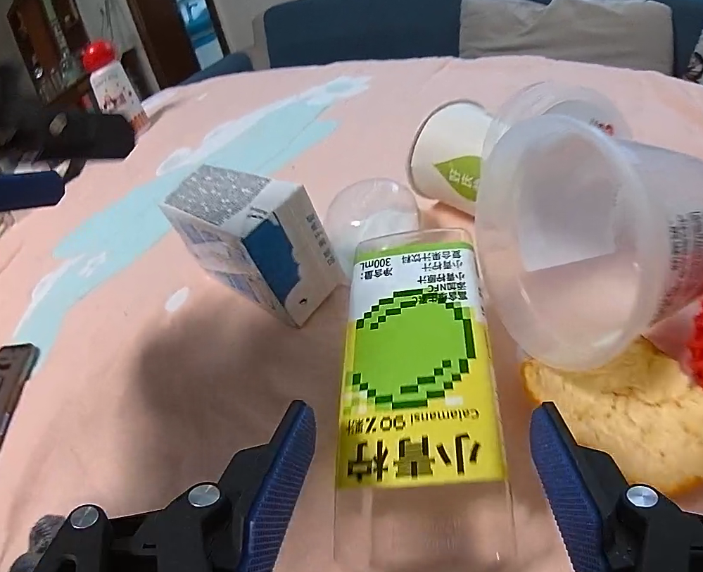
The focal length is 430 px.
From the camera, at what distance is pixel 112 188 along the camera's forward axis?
1.646ft

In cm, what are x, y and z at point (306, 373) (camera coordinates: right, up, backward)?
(-2.2, -4.2, -20.5)

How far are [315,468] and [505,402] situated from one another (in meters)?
0.083

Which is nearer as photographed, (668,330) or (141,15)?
(668,330)

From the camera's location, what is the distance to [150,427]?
20.8 cm

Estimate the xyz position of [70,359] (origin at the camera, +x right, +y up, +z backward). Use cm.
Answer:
(-21.6, -5.2, -27.4)

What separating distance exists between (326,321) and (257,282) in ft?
0.137

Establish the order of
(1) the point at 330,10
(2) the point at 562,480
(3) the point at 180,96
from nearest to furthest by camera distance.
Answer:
1. (2) the point at 562,480
2. (3) the point at 180,96
3. (1) the point at 330,10

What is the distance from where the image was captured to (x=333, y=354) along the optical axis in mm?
209

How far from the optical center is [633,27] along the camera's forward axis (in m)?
0.734

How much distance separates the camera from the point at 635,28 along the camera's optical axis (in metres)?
0.733

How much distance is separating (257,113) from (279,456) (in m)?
0.505

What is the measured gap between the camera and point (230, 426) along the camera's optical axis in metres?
0.195

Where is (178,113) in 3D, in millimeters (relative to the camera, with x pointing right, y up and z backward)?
(-304, 290, -658)

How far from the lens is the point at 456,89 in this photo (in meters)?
0.407

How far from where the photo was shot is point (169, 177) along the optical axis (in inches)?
17.69

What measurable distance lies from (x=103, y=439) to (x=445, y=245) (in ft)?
0.705

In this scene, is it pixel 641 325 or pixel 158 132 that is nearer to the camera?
pixel 641 325

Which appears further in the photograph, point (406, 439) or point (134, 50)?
point (134, 50)

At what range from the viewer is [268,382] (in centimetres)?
20.8

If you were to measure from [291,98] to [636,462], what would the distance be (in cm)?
53.0

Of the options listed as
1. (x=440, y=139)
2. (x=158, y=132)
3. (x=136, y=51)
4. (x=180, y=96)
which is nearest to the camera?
(x=440, y=139)

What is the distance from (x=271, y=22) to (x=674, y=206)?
68.84 inches
